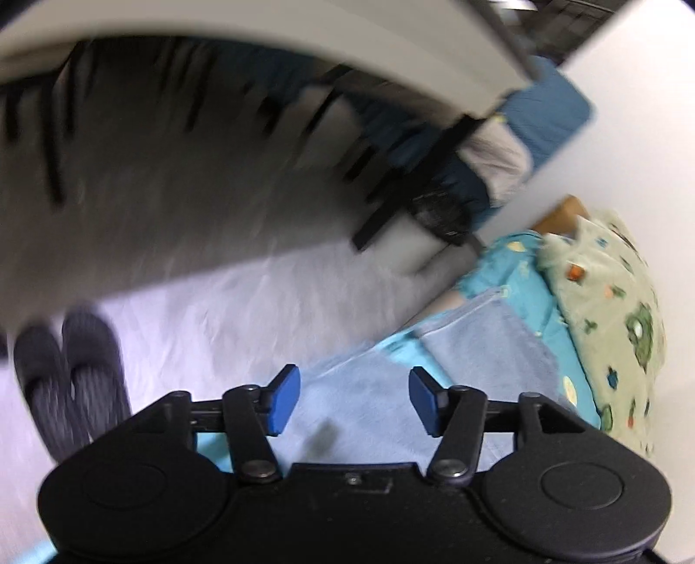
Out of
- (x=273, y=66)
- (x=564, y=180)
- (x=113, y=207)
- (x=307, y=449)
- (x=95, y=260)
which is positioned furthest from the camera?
(x=564, y=180)

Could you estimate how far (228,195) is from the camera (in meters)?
0.793

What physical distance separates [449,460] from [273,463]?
0.038m

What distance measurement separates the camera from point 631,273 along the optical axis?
2.253ft

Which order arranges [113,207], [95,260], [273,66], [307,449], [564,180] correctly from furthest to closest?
1. [564,180]
2. [273,66]
3. [113,207]
4. [95,260]
5. [307,449]

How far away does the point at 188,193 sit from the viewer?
724mm

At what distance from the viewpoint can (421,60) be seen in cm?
34.1

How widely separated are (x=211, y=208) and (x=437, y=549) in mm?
844

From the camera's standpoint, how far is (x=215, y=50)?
25.27 inches

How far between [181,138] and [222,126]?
0.171 metres

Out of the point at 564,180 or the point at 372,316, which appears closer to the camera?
the point at 372,316

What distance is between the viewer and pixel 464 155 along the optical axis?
0.817m

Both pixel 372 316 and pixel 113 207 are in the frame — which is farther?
pixel 372 316

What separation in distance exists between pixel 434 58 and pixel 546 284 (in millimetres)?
580

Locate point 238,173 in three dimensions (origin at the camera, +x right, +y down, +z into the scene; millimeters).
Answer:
(-338, -364, 851)

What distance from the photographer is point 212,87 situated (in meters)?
0.985

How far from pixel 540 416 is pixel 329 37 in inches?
13.90

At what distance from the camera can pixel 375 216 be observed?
0.875 m

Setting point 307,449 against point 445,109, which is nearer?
point 307,449

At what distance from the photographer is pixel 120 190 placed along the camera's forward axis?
611mm

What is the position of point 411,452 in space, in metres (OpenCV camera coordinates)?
(0.053, 0.145, 0.281)

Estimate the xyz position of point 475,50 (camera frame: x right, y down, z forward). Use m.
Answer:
(0.178, -0.368, 0.350)

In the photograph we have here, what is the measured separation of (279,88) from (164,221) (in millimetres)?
552
